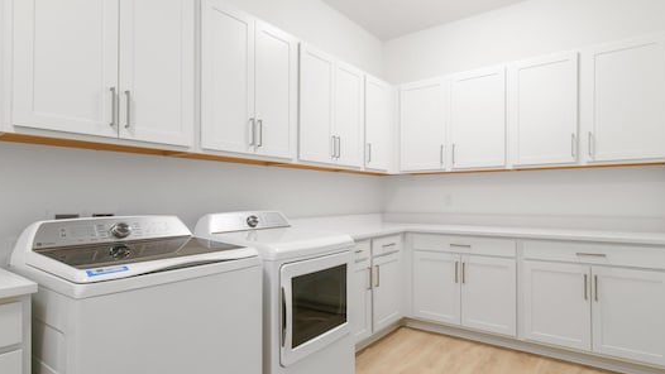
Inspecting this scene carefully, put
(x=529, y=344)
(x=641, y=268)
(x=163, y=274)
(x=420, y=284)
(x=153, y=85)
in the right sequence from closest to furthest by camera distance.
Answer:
1. (x=163, y=274)
2. (x=153, y=85)
3. (x=641, y=268)
4. (x=529, y=344)
5. (x=420, y=284)

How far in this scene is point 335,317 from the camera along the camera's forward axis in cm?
217

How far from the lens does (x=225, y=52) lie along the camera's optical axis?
7.06 ft

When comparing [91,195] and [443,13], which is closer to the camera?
[91,195]

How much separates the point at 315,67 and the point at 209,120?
3.47 feet

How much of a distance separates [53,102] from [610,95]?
3.35 meters

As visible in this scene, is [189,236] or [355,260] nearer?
[189,236]

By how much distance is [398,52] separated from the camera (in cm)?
414

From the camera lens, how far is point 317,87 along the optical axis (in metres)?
2.82

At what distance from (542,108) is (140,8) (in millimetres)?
2831

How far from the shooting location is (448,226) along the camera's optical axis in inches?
137

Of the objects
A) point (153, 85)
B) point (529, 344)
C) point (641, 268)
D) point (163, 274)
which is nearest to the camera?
point (163, 274)

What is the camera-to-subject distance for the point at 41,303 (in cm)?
140

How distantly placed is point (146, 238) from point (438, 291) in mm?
2318

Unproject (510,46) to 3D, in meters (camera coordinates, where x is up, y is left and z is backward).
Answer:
(1.32, -1.67, -3.37)

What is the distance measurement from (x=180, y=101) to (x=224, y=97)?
0.89 ft

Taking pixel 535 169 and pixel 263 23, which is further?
pixel 535 169

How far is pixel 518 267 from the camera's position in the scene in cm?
273

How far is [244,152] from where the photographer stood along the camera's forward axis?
7.39ft

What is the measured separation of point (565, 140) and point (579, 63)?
595 mm

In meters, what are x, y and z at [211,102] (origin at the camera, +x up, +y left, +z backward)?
(0.46, 0.65, -2.08)

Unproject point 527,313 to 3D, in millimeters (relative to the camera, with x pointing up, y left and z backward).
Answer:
(-973, -1498, -2682)

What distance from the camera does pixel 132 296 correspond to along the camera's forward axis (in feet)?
4.34
